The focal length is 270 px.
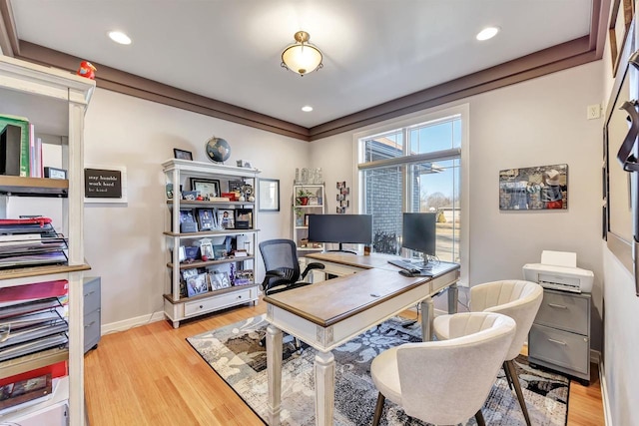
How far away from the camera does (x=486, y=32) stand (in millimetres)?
2258

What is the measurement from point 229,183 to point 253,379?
8.19 ft

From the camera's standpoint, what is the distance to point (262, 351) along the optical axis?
2.56 metres

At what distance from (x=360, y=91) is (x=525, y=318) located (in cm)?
284

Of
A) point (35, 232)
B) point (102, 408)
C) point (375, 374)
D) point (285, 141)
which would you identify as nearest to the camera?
point (35, 232)

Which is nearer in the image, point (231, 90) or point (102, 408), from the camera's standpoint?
point (102, 408)

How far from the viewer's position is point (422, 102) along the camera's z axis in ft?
11.1

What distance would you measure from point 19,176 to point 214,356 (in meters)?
2.04

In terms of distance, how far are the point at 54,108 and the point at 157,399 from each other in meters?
1.92

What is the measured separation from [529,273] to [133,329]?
3988 mm

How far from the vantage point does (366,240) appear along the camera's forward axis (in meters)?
3.61

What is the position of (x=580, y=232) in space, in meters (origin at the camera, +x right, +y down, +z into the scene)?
(2.30, 0.18, 2.40)

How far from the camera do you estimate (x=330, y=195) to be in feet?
14.9

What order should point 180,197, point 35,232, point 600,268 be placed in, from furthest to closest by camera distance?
point 180,197 → point 600,268 → point 35,232

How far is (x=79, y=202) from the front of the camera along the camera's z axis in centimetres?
110

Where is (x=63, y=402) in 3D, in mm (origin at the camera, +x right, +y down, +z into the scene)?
(-1050, 778, 1117)

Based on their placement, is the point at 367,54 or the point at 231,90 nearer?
the point at 367,54

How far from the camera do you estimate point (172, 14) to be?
6.72 ft

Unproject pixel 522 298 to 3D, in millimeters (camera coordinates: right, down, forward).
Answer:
(1250, 528, 1676)

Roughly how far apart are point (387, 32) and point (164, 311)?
3.79 meters

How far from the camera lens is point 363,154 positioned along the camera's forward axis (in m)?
4.19

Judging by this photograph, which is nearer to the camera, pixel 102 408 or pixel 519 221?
pixel 102 408

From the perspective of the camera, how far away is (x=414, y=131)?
3.61 meters
